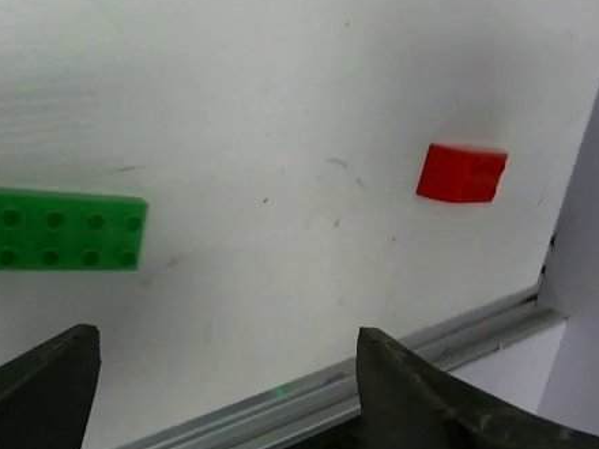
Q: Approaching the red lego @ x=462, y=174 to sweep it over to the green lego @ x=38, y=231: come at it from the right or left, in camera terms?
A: Right.
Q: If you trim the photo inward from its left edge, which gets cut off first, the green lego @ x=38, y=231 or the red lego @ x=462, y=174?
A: The green lego.
